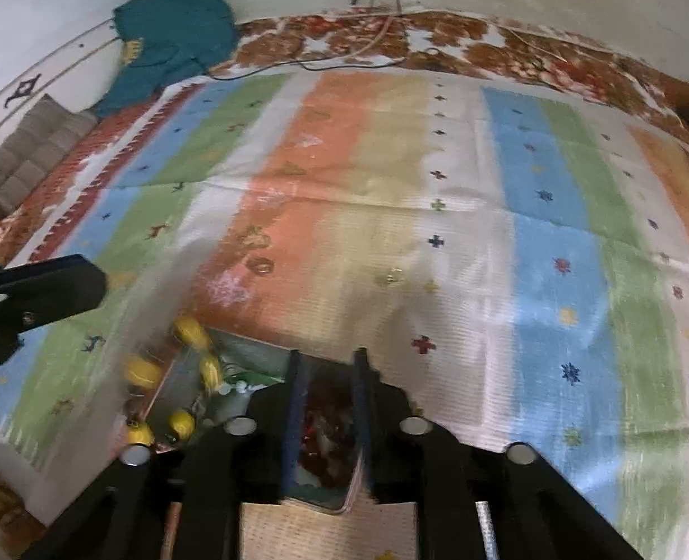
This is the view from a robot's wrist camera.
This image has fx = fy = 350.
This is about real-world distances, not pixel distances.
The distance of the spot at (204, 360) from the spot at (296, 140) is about 358 millimeters.
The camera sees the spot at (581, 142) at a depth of 455 millimeters.
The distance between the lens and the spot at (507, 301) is 297 millimeters.
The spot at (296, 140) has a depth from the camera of 480 millimeters.
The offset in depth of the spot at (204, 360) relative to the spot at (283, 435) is 170 millimeters.
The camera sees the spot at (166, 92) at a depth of 688 millimeters.
